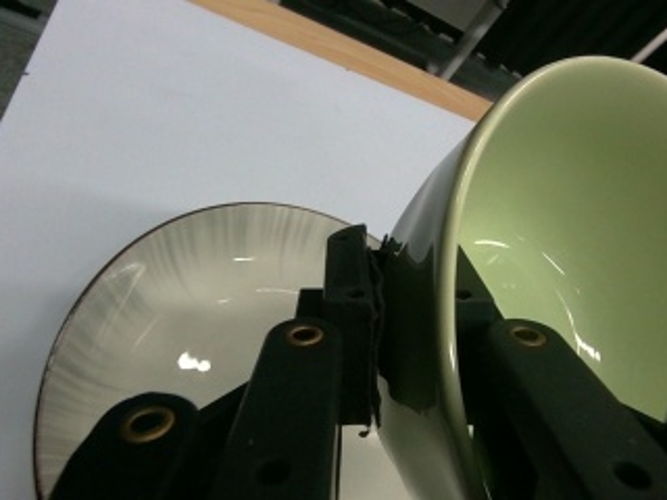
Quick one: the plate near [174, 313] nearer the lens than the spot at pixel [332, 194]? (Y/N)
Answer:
Y
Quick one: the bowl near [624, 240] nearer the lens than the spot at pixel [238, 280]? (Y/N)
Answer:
Y
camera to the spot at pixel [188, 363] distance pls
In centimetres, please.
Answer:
It's roughly 18.1 centimetres from the lens.
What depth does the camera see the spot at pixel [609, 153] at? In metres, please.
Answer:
Around 0.152 metres.
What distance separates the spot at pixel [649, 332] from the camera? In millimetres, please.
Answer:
Roughly 169 millimetres.
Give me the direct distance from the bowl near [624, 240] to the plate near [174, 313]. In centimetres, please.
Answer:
Close to 17.9 centimetres.
